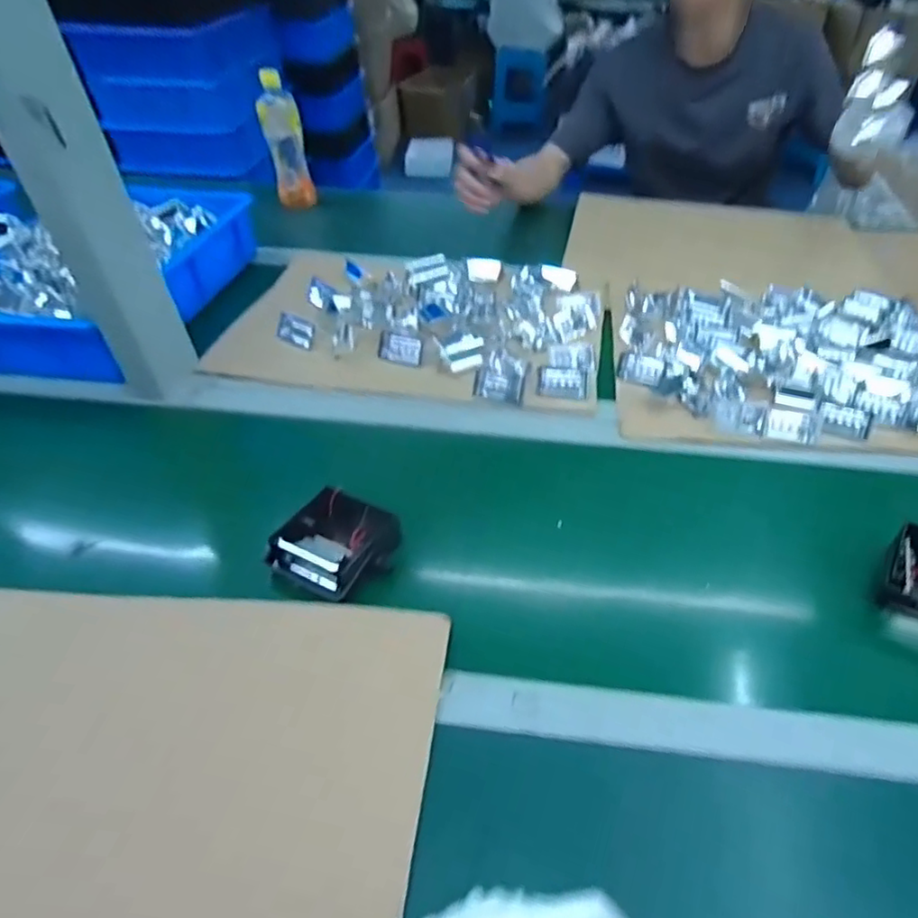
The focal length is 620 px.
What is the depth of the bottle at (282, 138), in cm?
113.6
